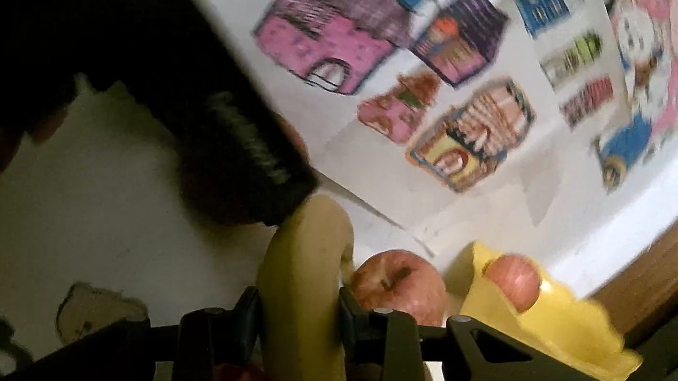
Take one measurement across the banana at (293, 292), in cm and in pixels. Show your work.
Real size ≈ 2.7 cm
Edge pixels: (259, 291), (338, 295)
Size in pixels = sqrt((338 - 259)^2 + (295 - 291)^2) = 79 px
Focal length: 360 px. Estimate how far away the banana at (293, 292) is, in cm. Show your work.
Depth = focal length * real size / size in pixels = 360 * 2.7 / 79 = 12.3 cm
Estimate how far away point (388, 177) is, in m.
0.260
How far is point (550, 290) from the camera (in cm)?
33.7
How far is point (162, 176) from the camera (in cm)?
18.1
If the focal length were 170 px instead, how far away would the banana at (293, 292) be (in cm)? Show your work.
Depth = focal length * real size / size in pixels = 170 * 2.7 / 79 = 5.8 cm
